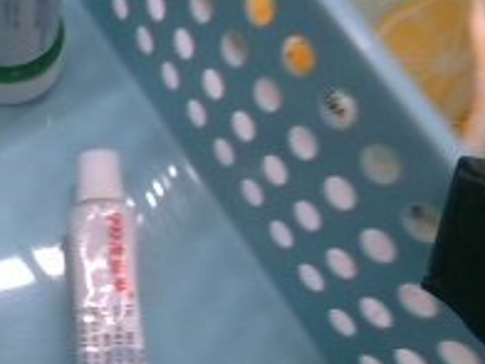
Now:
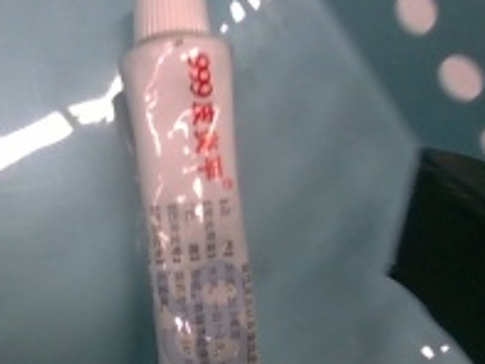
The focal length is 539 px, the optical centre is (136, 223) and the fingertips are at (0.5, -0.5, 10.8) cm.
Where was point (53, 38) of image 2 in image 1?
[21, 199]
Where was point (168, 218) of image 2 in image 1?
[90, 316]
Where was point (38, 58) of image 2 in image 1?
[10, 212]
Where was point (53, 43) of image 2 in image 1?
[21, 202]
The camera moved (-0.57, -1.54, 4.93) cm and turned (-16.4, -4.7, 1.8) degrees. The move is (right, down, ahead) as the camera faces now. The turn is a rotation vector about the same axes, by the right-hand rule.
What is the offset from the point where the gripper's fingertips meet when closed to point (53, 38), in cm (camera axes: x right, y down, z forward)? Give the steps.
In image 1: (21, 199)
Lens distortion: small
Without the rotation = (21, 199) rotated by (16.4, 4.7, -1.8) degrees = (59, 43)
Shift in x = 59 − 53 = 6 px, too small to triangulate
Depth ≈ 11.5 cm
Right of the camera = (x − centre x) × depth ÷ focal length = (53 − 136) × 11.5 ÷ 539 = -1.8 cm
Down from the camera = (y − centre y) × depth ÷ focal length = (38 − 223) × 11.5 ÷ 539 = -3.9 cm
From the fingertips = (right, down, depth) − fingertips = (-1.8, -3.9, 11.5) − (0.5, -0.5, 10.8) = (-2.3, -3.4, 0.7) cm
Between the fingers? no
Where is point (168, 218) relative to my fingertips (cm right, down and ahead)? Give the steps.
In image 1: (90, 316)
Lens distortion: small
Without the rotation = (90, 316) rotated by (16.4, 4.7, -1.8) degrees = (135, 161)
Shift in y = 161 − 218 = -57 px
Pixels from centre = 161 − 223 = -62 px
Depth = (focal length × move down − pixels from centre × move ahead) ÷ shift = (539 × (-1.54) − (-62) × 4.93) ÷ (-57) = (-830.06 − (-305.66)) ÷ (-57) = -524.4 ÷ (-57) = 9.2 cm
Right of the camera = (x − centre x) × depth ÷ focal length = (168 − 136) × 9.2 ÷ 539 = 0.5 cm
Down from the camera = (y − centre y) × depth ÷ focal length = (218 − 223) × 9.2 ÷ 539 = -0.1 cm
From the fingertips = (right, down, depth) − fingertips = (0.5, -0.1, 9.2) − (0.5, -0.5, 10.8) = (0.0, 0.4, -1.6) cm
Between the fingers? yes
